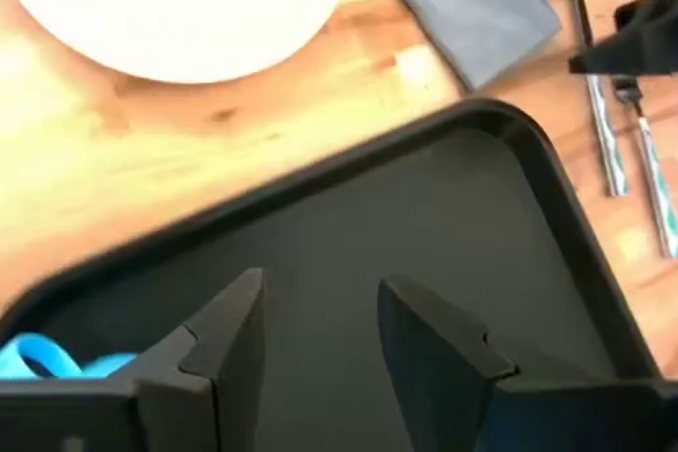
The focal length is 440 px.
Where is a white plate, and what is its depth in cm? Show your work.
Position in the image: (193, 23)
Endpoints: (41, 23), (323, 23)
Apparent size = 323 - 41 = 282 px
True size ≈ 19.6 cm
Distance = focal length × true size / apparent size = 440 × 19.6 / 282 = 30.6 cm
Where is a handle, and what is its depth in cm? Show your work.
Position in the image: (661, 193)
Endpoints: (638, 118), (676, 257)
Apparent size = √((676 - 638)² + (257 - 118)²) = 144 px
True size ≈ 13.4 cm
Distance = focal length × true size / apparent size = 440 × 13.4 / 144 = 40.9 cm
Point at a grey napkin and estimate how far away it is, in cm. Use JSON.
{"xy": [486, 15], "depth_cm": 38.3}
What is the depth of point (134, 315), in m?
0.301
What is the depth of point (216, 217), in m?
0.307
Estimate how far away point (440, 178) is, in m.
0.362
